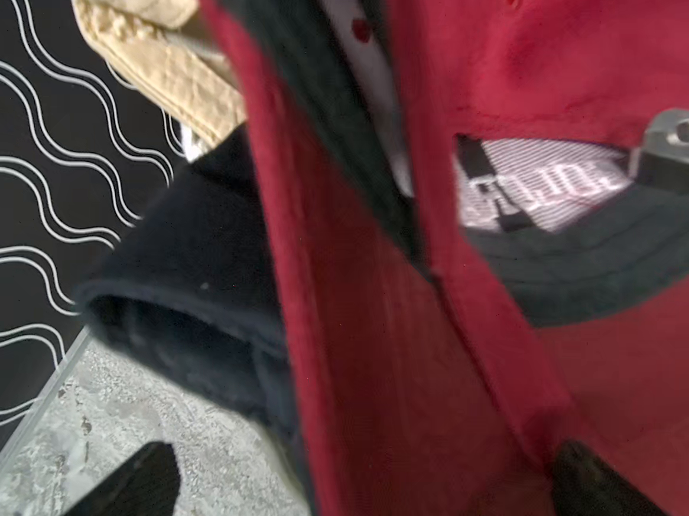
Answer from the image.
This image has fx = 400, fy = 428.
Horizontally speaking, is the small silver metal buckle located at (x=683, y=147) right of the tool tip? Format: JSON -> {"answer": true}
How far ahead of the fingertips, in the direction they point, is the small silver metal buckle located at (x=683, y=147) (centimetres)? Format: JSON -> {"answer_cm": 5.7}
